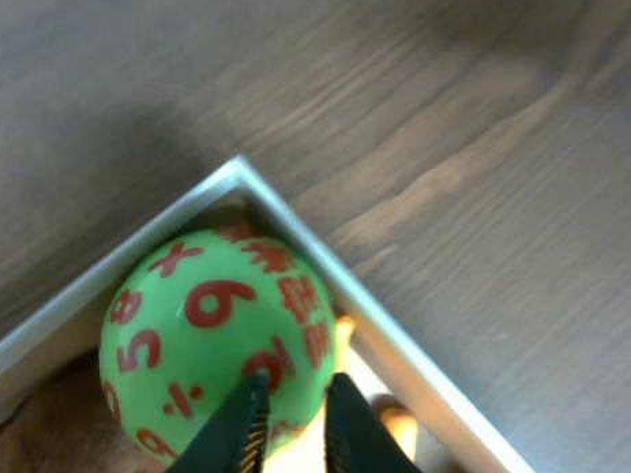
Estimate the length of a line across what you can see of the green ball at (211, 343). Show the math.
Real span ≈ 5.6 cm
Endpoints: (99, 357), (332, 329)
Span in the image = √((332 - 99)² + (357 - 329)²) = 235 px
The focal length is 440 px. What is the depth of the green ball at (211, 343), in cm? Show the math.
Depth = focal length · real span / span in the image = 440 · 5.6 / 235 = 10.5 cm
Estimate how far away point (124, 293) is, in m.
0.11
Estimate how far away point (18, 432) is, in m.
0.14
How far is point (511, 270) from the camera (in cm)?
22.0
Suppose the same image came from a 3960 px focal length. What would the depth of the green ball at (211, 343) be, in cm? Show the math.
Depth = focal length · real span / span in the image = 3960 · 5.6 / 235 = 94.4 cm
